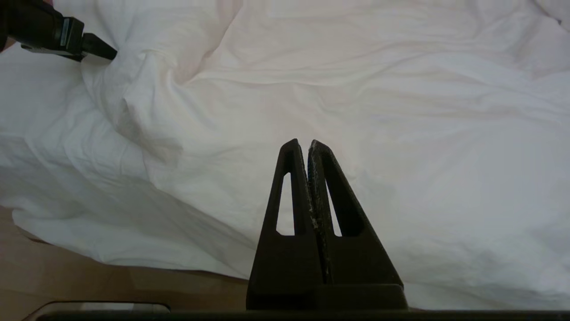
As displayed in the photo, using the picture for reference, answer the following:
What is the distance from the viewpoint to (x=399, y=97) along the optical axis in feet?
1.419

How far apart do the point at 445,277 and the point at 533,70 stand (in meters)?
0.442

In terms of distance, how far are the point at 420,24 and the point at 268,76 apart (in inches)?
17.42

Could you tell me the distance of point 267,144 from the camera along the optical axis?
0.353m

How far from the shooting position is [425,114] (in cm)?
40.1

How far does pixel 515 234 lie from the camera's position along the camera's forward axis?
0.343 metres

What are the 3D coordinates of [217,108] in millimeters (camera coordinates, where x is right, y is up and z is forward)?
(-82, 64, 345)

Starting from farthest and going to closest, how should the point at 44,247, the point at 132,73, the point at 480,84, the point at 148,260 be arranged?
the point at 44,247 → the point at 148,260 → the point at 480,84 → the point at 132,73

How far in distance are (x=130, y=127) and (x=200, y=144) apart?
3.84 inches

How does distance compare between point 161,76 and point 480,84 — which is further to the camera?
point 480,84

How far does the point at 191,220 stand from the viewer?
1.524 feet

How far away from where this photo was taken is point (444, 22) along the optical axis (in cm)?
68.5

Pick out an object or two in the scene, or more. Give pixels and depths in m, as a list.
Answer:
- duvet (401, 111): 0.409 m

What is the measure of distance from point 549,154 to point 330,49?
0.362 meters

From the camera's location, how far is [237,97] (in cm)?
37.3

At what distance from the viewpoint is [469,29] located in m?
0.671

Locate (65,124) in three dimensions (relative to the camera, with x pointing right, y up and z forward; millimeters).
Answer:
(-355, 60, 460)

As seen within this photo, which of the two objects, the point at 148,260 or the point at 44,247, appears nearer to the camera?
the point at 148,260
